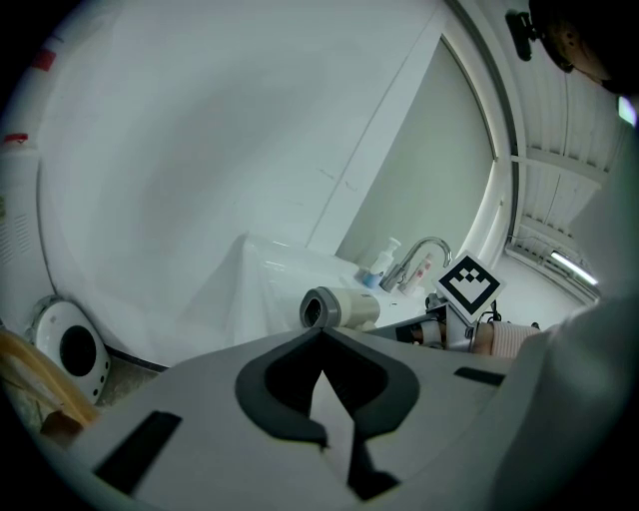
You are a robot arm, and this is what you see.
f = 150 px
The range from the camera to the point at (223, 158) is 240 millimeters.
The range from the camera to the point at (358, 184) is 366 millimeters.
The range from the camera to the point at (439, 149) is 578 millimeters.
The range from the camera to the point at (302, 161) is 299 millimeters.
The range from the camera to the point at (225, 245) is 314 millimeters.
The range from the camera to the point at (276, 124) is 246 millimeters.
